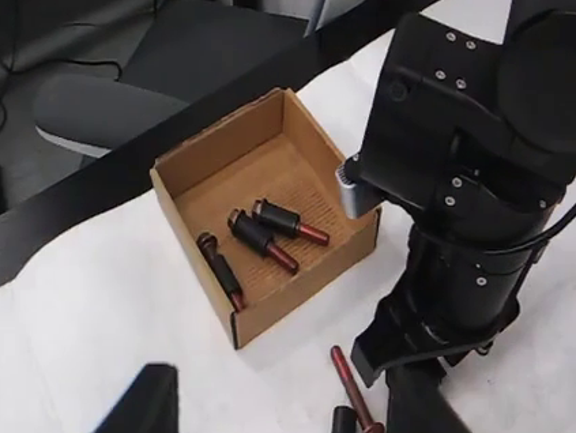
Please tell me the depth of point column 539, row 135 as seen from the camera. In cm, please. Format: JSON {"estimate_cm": 28.1}
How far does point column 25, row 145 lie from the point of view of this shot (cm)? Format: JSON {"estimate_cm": 157.9}
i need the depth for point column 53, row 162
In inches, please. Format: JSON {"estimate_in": 60.7}
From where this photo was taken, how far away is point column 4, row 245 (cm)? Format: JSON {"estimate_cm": 57.2}
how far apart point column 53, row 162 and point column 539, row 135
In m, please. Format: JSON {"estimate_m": 1.417}
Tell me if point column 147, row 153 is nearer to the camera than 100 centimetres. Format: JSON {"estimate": true}
